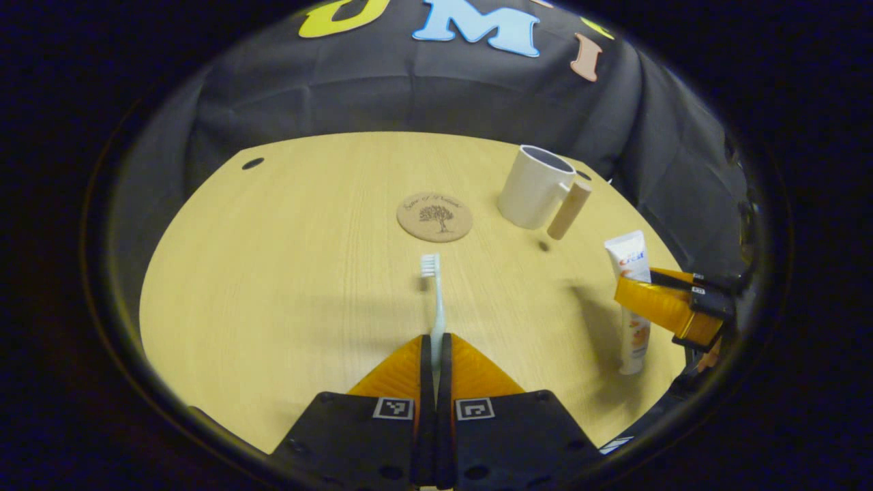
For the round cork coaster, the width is 3.7 inches.
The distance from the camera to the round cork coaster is 10.4 inches.
